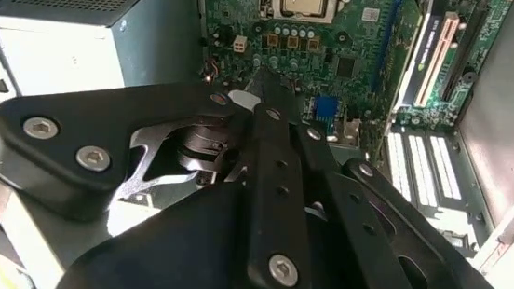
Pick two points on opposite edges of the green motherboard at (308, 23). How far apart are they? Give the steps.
Physical size: about 24.7 cm
Endpoints: (204, 24), (501, 23)
Size in pixels = sqrt((501 - 204)^2 + (24 - 23)^2) = 297 px
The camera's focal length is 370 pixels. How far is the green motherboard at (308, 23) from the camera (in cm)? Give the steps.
Distance = focal length * physical size / size in pixels = 370 * 24.7 / 297 = 30.8 cm
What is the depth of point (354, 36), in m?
0.322
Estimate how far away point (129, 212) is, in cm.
28.0
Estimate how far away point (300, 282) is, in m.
0.063
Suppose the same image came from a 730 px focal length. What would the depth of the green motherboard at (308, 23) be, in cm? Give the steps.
Distance = focal length * physical size / size in pixels = 730 * 24.7 / 297 = 60.7 cm
